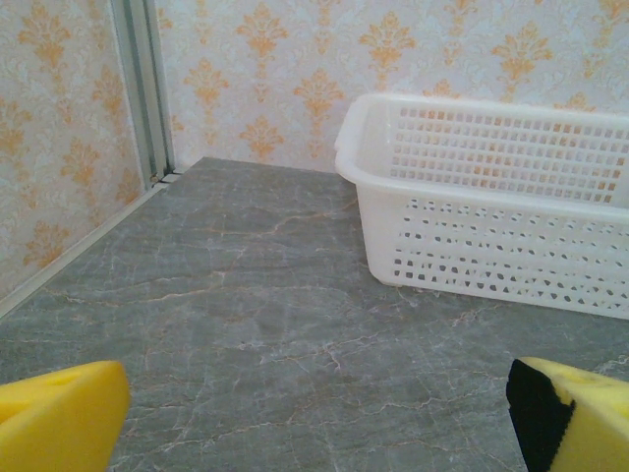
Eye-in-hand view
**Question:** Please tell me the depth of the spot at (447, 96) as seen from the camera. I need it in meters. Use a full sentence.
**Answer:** From where the picture was taken, the spot at (447, 96) is about 0.439 meters away.

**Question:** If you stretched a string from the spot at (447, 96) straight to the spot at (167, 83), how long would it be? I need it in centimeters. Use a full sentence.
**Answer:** distance from the spot at (447, 96) to the spot at (167, 83) is roughly 34.6 centimeters

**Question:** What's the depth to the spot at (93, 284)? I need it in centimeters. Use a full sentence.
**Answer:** Looking through the camera, the spot at (93, 284) is about 29.7 centimeters away.

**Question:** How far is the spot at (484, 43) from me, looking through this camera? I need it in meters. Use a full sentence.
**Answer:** In this image, the depth of the spot at (484, 43) is roughly 0.407 meters.

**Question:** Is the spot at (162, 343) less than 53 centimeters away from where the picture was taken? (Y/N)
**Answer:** Y

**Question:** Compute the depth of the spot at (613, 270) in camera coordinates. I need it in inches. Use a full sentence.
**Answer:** The distance between the lens and the spot at (613, 270) is 9.7 inches.

